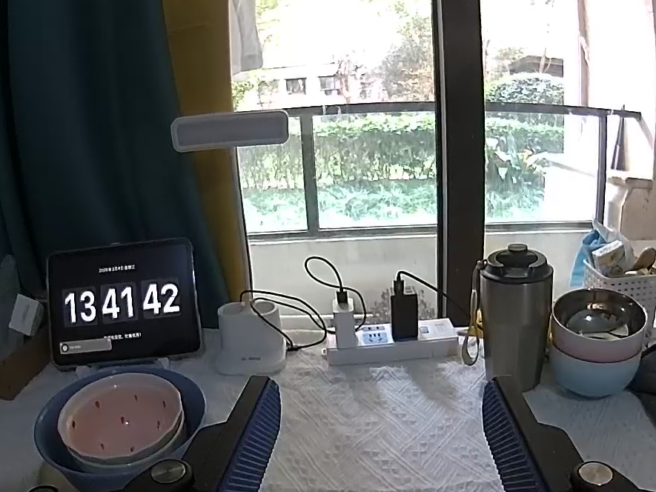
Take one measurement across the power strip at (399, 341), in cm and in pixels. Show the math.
Real size ≈ 18.3 cm
Edge pixels: (325, 348), (458, 337)
Apparent size = √((458 - 325)² + (348 - 337)²) = 133 px
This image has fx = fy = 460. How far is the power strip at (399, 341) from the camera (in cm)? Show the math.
Depth = focal length · real size / apparent size = 460 · 18.3 / 133 = 63.3 cm
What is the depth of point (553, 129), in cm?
213.7
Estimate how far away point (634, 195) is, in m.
2.025
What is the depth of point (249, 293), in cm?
64.2
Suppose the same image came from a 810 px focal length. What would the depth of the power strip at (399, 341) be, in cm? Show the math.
Depth = focal length · real size / apparent size = 810 · 18.3 / 133 = 111.5 cm
